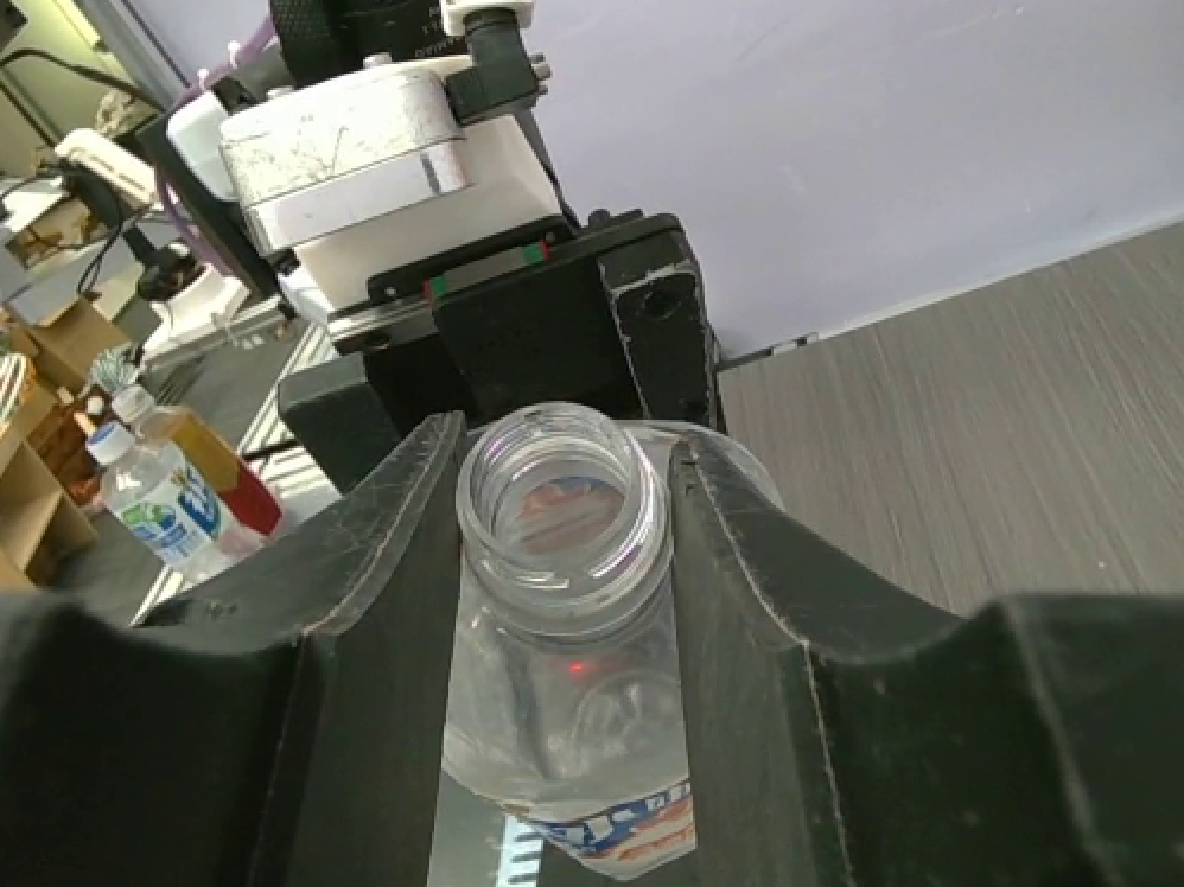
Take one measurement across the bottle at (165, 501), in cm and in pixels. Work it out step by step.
Actual size ≈ 6.4 cm
Opposite edges: (135, 532), (195, 472)
Apparent size = √((195 − 135)² + (532 − 472)²) = 85 px
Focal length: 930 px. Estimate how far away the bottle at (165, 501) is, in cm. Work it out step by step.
Depth = focal length × actual size ÷ apparent size = 930 × 6.4 ÷ 85 = 70.0 cm
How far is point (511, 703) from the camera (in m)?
0.142
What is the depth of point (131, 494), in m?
0.721
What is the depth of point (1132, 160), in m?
0.700
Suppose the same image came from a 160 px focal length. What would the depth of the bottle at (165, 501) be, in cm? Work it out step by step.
Depth = focal length × actual size ÷ apparent size = 160 × 6.4 ÷ 85 = 12.0 cm
